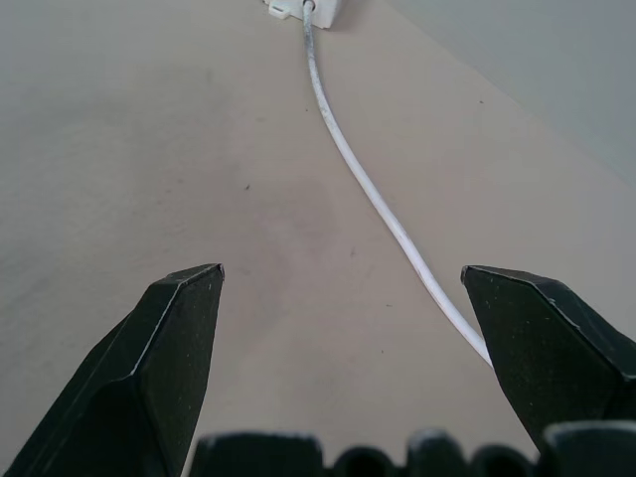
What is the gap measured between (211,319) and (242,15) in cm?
26.8

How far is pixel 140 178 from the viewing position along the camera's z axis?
206 millimetres

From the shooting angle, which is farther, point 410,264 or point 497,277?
point 410,264

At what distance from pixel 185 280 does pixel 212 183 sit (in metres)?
0.145

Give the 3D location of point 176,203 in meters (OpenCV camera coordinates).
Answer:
(-0.072, -0.018, 0.205)

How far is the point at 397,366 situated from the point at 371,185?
10.9cm

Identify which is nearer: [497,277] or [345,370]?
[497,277]

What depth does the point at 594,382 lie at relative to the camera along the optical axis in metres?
0.061

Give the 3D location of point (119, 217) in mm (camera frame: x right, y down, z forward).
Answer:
(-96, -10, 193)

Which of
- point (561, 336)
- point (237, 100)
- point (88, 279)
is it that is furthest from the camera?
point (237, 100)

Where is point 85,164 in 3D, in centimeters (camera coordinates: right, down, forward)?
(-11.8, -3.8, 20.2)

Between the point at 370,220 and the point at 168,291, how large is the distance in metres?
0.171

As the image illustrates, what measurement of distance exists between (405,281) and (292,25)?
21.2 cm

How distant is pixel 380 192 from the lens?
243mm

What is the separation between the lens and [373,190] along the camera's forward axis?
0.242m

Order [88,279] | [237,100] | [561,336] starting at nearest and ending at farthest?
[561,336], [88,279], [237,100]

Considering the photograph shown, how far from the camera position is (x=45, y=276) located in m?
0.171

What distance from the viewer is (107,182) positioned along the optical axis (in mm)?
200

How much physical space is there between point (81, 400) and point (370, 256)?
0.584 feet

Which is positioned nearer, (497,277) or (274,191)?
(497,277)

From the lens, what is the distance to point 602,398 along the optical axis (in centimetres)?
6.0

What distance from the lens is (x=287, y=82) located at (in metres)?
0.267

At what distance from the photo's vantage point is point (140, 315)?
2.73 inches
